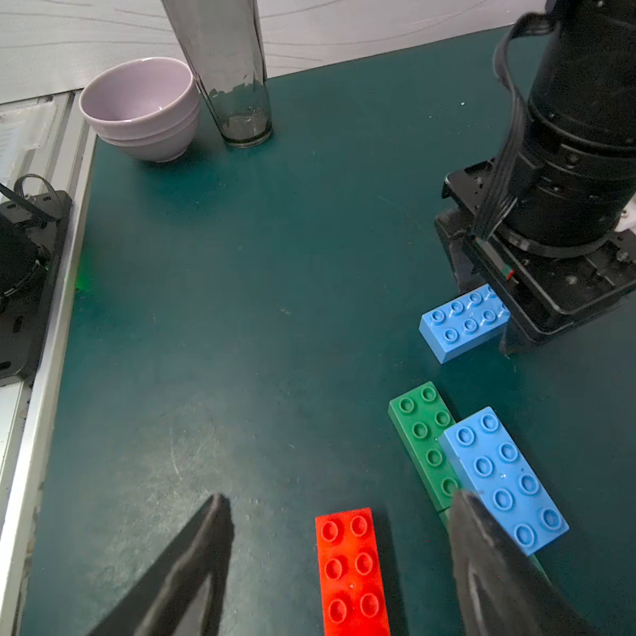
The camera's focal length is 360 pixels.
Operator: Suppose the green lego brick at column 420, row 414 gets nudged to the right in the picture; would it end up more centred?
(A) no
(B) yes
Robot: (A)
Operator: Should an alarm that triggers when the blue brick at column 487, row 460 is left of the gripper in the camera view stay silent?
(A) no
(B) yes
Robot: (B)
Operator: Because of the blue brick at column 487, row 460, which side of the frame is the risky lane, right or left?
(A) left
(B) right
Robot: (B)
